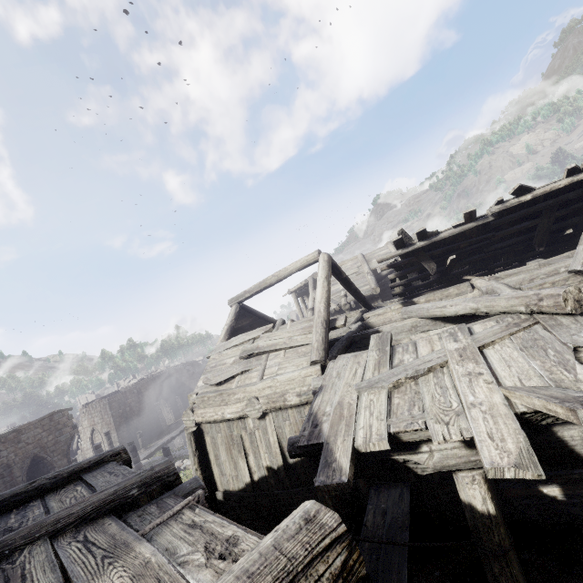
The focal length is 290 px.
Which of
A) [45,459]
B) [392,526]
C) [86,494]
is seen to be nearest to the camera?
[86,494]

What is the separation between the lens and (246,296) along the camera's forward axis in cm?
1300

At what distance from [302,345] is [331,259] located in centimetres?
410

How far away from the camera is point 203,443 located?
8906 mm

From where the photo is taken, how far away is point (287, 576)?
1267 millimetres

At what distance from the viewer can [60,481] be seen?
404 cm

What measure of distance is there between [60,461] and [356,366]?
27187mm

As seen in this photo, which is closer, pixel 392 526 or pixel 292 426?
pixel 392 526

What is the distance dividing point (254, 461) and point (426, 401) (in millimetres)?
5759

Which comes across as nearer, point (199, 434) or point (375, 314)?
point (199, 434)

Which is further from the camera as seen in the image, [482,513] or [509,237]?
[509,237]

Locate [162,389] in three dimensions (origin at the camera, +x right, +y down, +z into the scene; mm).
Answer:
(-18185, 13815, 41125)

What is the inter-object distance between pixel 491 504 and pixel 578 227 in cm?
1155

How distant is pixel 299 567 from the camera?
4.30ft

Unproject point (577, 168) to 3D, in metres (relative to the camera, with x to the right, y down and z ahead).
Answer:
(8.36, -3.58, 8.51)

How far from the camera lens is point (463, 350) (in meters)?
4.91

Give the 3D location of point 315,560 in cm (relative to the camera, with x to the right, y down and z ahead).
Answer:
(11, 126, 136)

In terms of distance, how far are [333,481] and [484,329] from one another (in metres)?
3.95

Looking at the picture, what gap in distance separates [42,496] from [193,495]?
9.40 feet

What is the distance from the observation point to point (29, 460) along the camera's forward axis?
20562mm

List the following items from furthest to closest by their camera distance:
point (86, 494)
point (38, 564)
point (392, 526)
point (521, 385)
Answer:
point (392, 526) → point (521, 385) → point (86, 494) → point (38, 564)

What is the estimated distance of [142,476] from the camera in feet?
9.48

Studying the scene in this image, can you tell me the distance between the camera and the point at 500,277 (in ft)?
35.7
